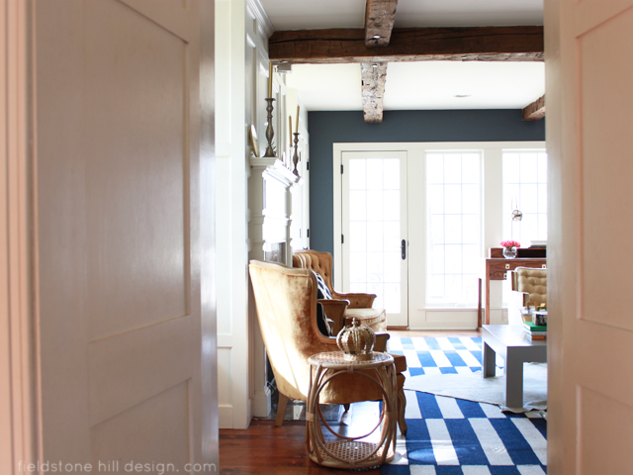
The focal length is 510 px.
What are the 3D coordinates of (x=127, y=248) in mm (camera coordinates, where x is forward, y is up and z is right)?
(986, -22, -365)

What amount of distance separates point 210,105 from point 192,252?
0.41m

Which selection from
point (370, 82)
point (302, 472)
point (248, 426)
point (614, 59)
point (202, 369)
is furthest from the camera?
point (370, 82)

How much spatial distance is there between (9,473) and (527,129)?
20.4 ft

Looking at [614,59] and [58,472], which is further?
[614,59]

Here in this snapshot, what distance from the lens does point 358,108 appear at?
5930 mm

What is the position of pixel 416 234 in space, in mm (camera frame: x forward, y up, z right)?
(5995, 41, 1190)

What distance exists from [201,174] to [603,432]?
1107 mm

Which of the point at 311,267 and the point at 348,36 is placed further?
the point at 311,267

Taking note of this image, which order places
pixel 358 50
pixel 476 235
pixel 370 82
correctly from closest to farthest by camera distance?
1. pixel 358 50
2. pixel 370 82
3. pixel 476 235

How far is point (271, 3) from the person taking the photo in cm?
321

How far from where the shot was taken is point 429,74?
4.63m

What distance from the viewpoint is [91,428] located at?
882mm

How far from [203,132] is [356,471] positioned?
70.0 inches

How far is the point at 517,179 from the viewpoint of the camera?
6.04 meters

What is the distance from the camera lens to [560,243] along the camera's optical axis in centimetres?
125

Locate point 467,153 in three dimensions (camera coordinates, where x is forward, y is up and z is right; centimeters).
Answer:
(608, 101, 182)

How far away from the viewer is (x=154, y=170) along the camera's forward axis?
1.08m

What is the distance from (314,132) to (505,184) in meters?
2.38

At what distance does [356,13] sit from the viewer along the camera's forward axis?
131 inches

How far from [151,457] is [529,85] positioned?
5.01 metres

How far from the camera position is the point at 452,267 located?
609 centimetres

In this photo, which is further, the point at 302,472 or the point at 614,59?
the point at 302,472
